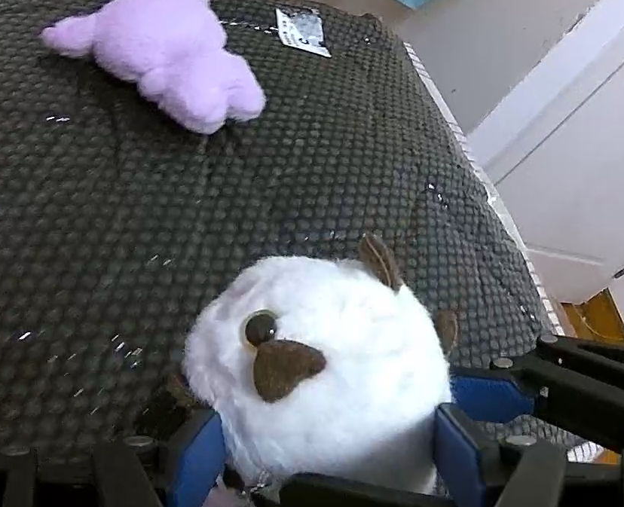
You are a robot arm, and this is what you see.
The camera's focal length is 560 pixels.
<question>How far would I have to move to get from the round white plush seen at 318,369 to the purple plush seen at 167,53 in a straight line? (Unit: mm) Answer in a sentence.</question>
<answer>The real-world distance between the round white plush seen at 318,369 and the purple plush seen at 167,53 is approximately 187 millimeters.</answer>
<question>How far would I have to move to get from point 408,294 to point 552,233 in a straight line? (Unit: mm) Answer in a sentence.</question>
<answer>The real-world distance between point 408,294 and point 552,233 is approximately 1150 millimeters.</answer>
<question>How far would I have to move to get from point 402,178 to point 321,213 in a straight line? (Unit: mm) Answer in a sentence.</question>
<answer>The real-world distance between point 402,178 and point 321,213 is approximately 80 millimeters.</answer>
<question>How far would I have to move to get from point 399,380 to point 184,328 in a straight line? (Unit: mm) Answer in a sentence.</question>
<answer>The real-world distance between point 399,380 and point 184,328 is approximately 103 millimeters.</answer>
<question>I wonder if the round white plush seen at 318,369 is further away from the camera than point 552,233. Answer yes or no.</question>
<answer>no</answer>
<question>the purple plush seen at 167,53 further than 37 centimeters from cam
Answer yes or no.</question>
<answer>no</answer>
